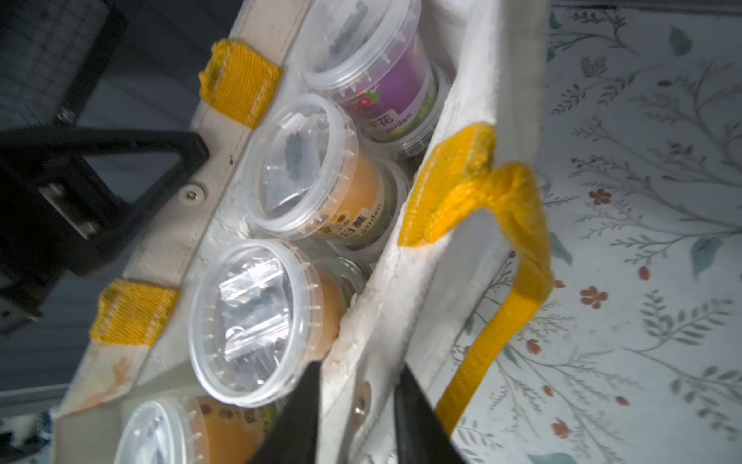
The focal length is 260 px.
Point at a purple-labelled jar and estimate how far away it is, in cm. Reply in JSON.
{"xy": [361, 57], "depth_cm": 12.2}
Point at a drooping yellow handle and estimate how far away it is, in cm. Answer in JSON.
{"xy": [460, 186], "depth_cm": 7.1}
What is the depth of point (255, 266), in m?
0.121
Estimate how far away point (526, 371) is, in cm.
22.2
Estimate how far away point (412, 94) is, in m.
0.141
